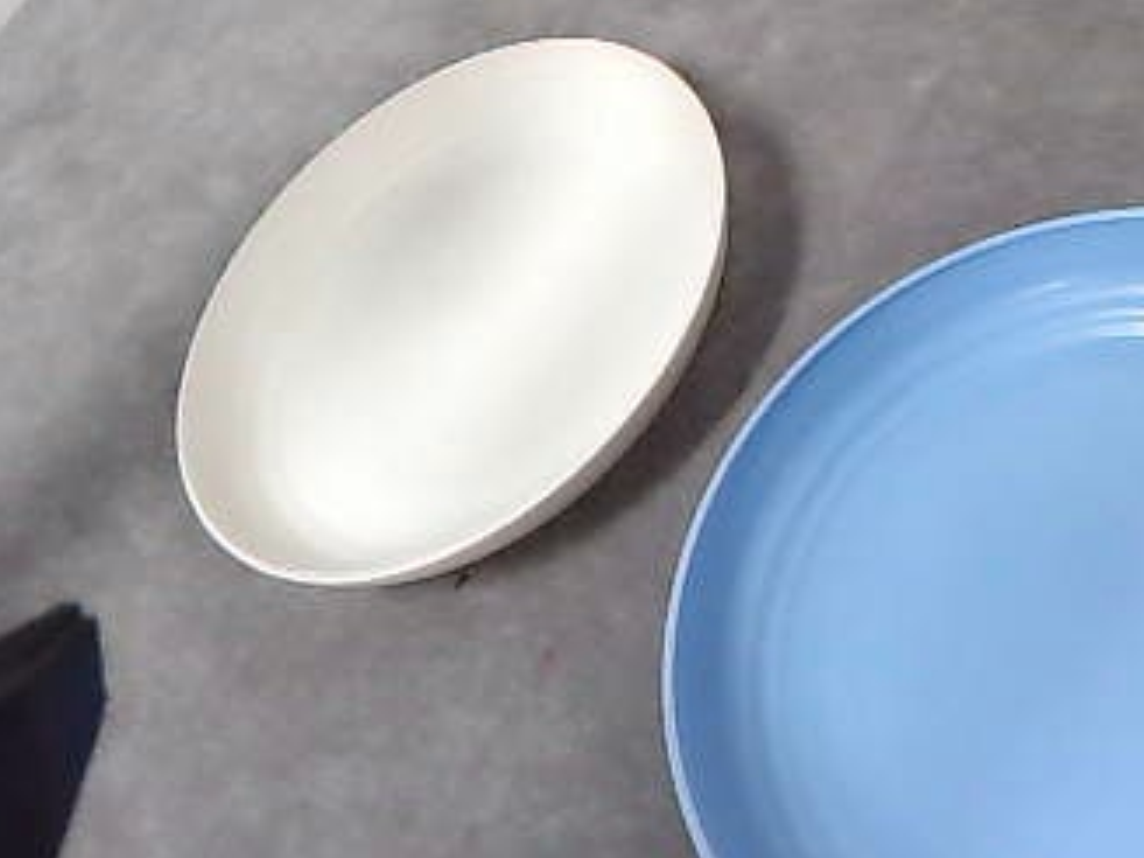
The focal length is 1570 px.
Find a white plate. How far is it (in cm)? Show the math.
Position in the image: (460, 309)
Edges: (227, 548), (689, 85)
Size in pixels = sqrt((689 - 227)**2 + (548 - 85)**2) = 654 px
Physical size ~ 19.5 cm
Distance = focal length * physical size / size in pixels = 1570 * 19.5 / 654 = 46.8 cm
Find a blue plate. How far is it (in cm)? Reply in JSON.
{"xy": [1142, 646], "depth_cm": 34.1}
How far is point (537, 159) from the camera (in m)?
0.527
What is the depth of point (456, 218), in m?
0.537
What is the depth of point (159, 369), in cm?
57.7
